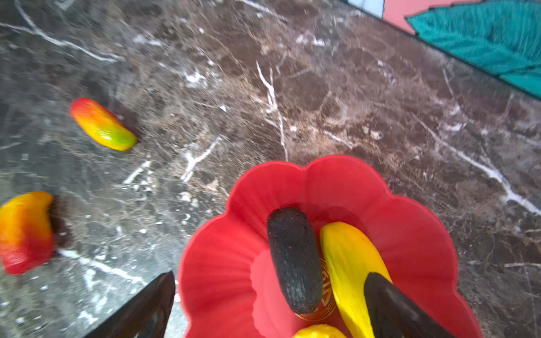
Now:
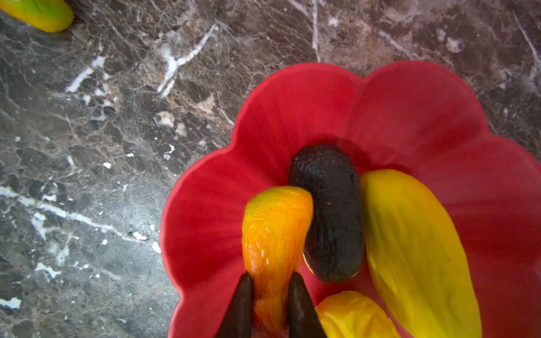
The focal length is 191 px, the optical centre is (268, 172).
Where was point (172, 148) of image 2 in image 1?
[188, 216]
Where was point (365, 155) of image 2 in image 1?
[325, 212]
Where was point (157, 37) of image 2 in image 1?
[183, 147]
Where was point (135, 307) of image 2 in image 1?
out of view
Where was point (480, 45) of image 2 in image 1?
[394, 133]
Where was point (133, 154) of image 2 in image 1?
[161, 222]
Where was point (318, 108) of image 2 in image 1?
[282, 185]
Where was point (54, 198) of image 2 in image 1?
[103, 257]
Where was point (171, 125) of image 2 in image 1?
[188, 200]
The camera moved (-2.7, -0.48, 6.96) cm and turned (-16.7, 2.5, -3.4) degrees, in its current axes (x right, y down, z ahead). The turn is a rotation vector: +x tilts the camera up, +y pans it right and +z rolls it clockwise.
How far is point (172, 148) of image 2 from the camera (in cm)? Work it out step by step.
Same point in image 1: (188, 216)
Lens distortion: small
Corrected for the turn = (188, 216) rotated by (16.7, -2.5, 3.4) degrees = (179, 155)
Disparity in x = 179 - 172 = 7 px, too small to triangulate
Estimated depth ≈ 15.8 cm
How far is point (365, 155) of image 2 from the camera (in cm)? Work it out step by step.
Same point in image 1: (325, 212)
Lens distortion: small
Corrected for the turn = (325, 212) rotated by (16.7, -2.5, 3.4) degrees = (314, 159)
Disparity in x = 314 - 365 = -51 px
Pixels from centre = 314 - 268 = 46 px
Depth = (focal length * move right - pixels from centre * move ahead) / disparity = (191 * (-2.7) - 46 * 6.96) / (-51) = (-515.7 - 320.16) / (-51) = -835.86 / (-51) = 16.4 cm
